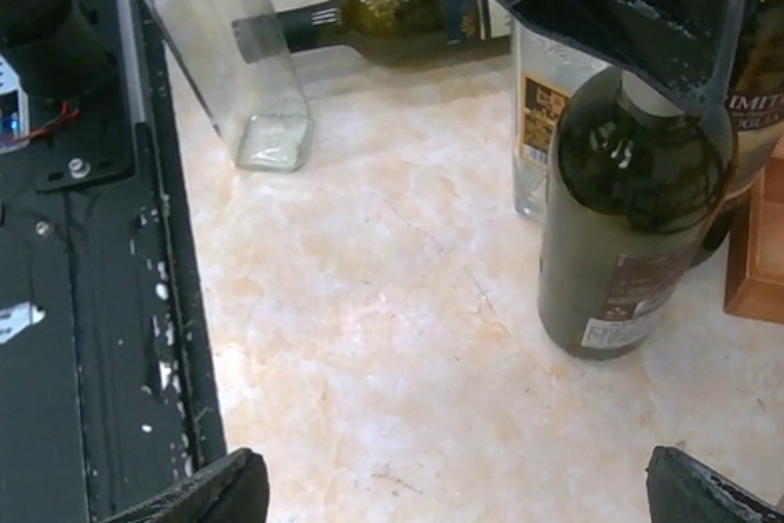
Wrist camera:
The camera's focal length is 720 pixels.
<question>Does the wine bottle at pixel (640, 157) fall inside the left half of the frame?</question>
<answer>no</answer>
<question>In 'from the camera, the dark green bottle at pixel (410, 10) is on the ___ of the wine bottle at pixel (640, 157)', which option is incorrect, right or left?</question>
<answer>right</answer>
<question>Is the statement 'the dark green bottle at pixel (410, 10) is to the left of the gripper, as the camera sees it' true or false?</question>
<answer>true</answer>
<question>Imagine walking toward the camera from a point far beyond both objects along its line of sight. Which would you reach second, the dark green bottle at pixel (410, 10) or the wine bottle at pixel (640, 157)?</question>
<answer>the wine bottle</answer>
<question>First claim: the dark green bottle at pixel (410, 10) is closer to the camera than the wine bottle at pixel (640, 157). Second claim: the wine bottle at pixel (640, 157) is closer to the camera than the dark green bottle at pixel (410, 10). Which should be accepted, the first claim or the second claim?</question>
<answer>the second claim</answer>
